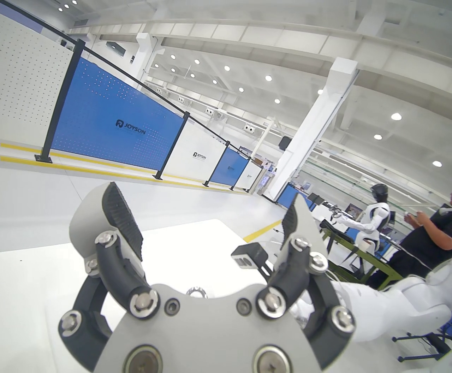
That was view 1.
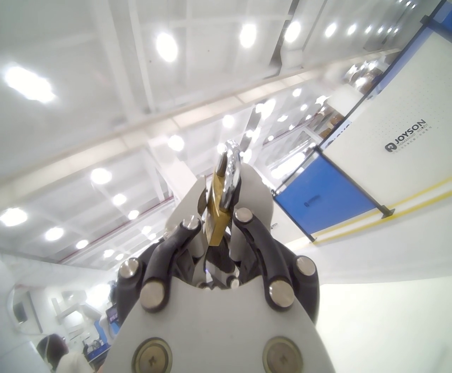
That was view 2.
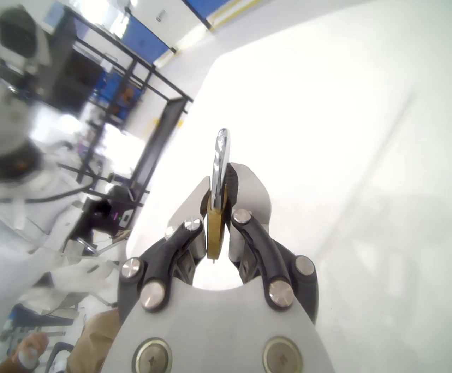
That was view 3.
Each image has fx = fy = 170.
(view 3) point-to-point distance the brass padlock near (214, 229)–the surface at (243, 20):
2.57 metres
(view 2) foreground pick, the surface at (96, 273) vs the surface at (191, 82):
the surface at (191, 82)
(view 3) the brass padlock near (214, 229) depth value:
0.09 metres
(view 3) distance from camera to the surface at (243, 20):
1.85 metres
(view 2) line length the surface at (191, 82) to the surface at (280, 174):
4.31 metres
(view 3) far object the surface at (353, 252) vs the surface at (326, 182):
the surface at (326, 182)
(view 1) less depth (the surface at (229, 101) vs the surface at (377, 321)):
the surface at (377, 321)
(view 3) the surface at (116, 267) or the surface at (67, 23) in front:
the surface at (67, 23)
